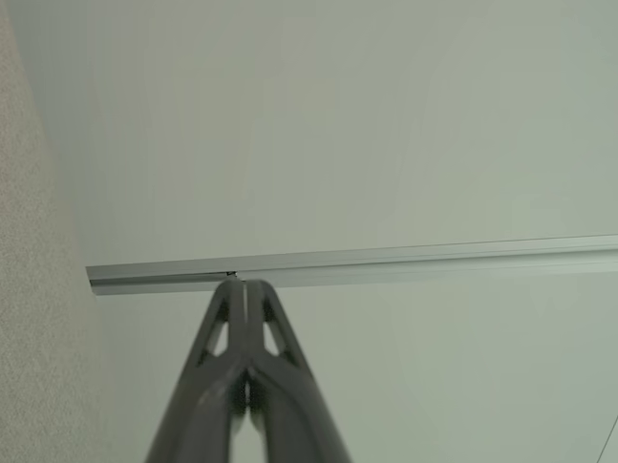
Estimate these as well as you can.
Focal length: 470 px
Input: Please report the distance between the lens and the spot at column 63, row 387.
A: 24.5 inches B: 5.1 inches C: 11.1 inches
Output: C
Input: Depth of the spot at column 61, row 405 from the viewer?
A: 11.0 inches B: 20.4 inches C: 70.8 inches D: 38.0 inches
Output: A
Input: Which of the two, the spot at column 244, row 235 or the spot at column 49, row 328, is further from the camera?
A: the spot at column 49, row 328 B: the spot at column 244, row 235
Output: B
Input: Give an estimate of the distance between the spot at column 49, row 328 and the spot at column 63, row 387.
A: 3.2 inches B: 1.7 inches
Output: B
